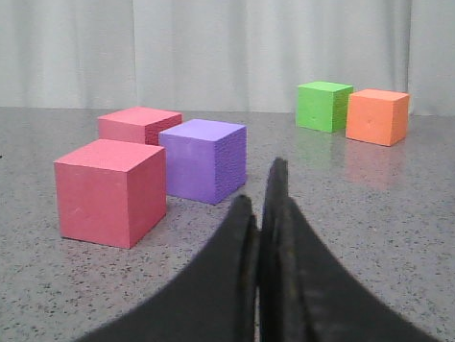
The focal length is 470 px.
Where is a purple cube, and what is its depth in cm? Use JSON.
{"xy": [204, 149], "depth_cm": 41.3}
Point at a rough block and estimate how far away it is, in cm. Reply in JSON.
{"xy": [377, 117], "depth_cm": 60.3}
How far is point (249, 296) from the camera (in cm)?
8.7
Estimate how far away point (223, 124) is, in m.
0.462
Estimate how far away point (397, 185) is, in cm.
47.6
